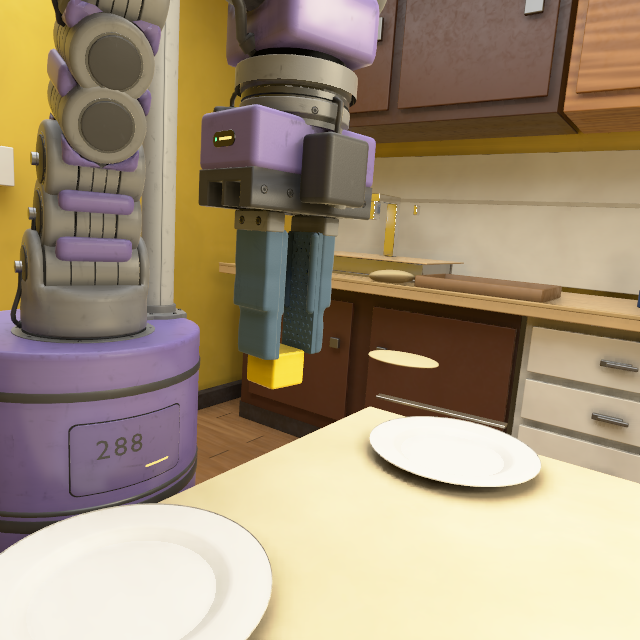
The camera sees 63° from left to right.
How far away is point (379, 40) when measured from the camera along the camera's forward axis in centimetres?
237.0

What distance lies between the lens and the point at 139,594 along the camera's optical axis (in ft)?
1.530

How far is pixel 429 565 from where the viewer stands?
1.784 feet

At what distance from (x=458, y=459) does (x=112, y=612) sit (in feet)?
1.739

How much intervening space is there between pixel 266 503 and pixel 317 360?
1.992 m

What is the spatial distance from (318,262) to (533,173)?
2.542 meters

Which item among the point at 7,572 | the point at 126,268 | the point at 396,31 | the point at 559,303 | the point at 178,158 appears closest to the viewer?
the point at 7,572

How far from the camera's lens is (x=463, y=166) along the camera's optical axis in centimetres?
272.9

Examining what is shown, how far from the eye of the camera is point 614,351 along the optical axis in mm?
1851

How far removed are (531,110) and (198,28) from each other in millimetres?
1806

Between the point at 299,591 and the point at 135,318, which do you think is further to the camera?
the point at 135,318

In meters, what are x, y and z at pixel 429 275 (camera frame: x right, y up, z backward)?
(0.483, 0.196, -2.291)

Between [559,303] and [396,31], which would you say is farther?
[396,31]

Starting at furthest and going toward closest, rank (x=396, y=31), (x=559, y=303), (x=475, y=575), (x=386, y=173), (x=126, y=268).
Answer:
(x=386, y=173) → (x=396, y=31) → (x=559, y=303) → (x=126, y=268) → (x=475, y=575)

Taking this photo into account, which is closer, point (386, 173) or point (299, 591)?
point (299, 591)

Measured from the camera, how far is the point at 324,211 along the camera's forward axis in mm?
297

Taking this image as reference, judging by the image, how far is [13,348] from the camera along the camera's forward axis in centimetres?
59.3

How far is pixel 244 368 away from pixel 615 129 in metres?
2.159

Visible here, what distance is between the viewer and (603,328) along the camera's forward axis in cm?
188.7

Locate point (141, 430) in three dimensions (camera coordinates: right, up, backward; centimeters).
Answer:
(-22.3, -13.8, -65.0)

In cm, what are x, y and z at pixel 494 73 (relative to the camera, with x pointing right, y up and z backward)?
(70.9, 100.2, -211.2)

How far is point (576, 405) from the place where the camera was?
1.942 m

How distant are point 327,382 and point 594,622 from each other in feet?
7.042
